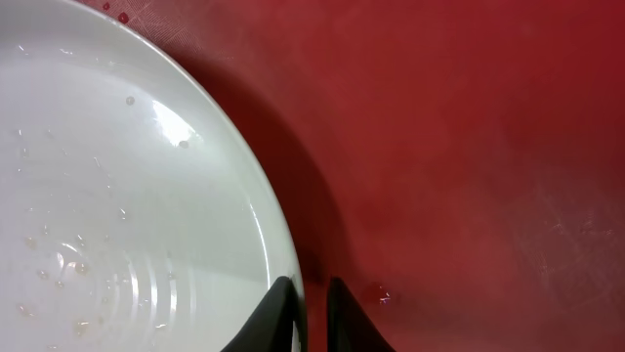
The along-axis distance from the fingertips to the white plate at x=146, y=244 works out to 1.7 cm.
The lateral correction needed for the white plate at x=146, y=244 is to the left.
